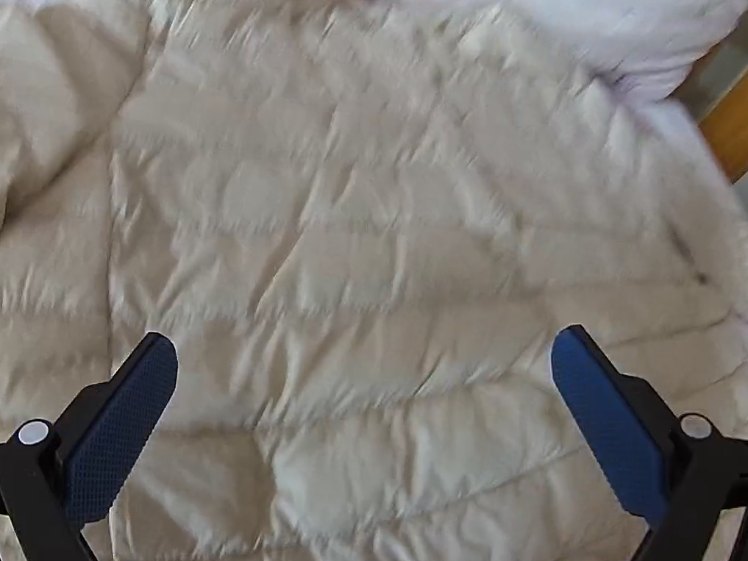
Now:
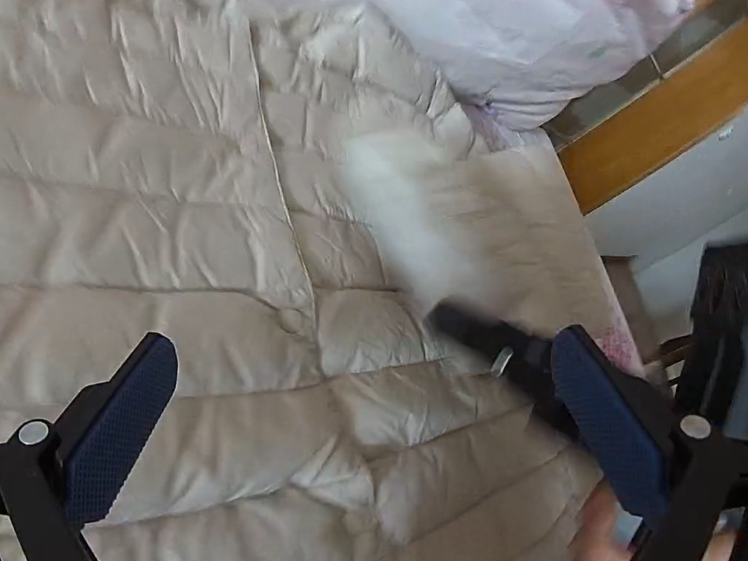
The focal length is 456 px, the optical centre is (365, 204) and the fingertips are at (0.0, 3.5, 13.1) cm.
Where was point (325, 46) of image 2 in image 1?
[478, 42]
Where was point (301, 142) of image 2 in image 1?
[477, 117]
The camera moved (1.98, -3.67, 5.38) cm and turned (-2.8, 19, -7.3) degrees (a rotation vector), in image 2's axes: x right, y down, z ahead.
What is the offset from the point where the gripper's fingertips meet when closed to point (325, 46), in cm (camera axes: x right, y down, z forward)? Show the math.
Same point in image 1: (478, 42)
Lens distortion: too large to triangulate
Depth by eye ≈ 32.1 cm
Right of the camera ≈ -3.0 cm
Down from the camera ≈ -11.6 cm
Offset = (right, down, depth) - fingertips = (-3.0, -11.6, 32.1) - (0.0, 3.5, 13.1) = (-3.0, -15.1, 19.0) cm
If I closed now, would that point be between the fingertips? no
